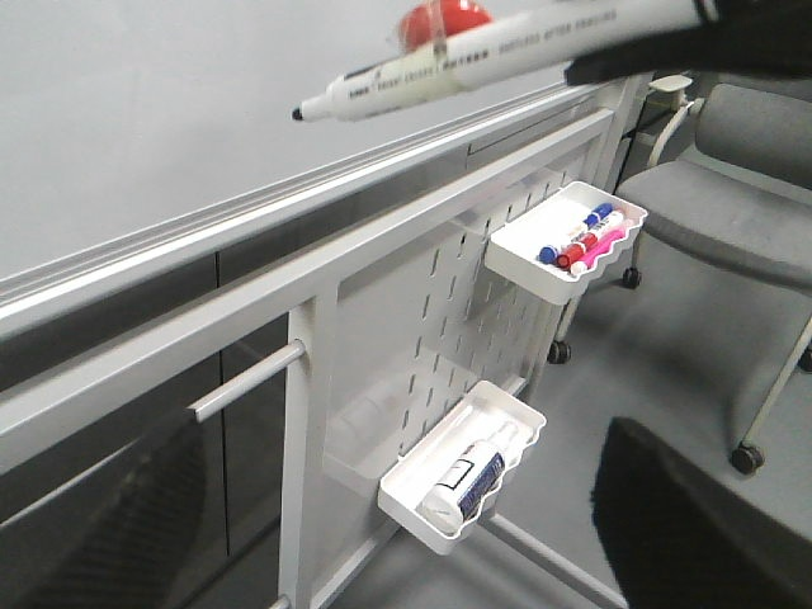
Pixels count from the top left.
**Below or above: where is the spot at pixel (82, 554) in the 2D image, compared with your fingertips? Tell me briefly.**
In the 2D image, the spot at pixel (82, 554) is below the fingertips.

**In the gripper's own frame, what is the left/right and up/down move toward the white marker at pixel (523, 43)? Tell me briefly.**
Move 1.2 in right and 2.8 in up.

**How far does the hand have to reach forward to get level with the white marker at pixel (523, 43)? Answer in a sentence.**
To be level with the white marker at pixel (523, 43), the gripper must still advance 2.5 in.

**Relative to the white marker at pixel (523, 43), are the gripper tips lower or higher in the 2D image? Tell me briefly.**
The gripper tips are lower in the 2D image.

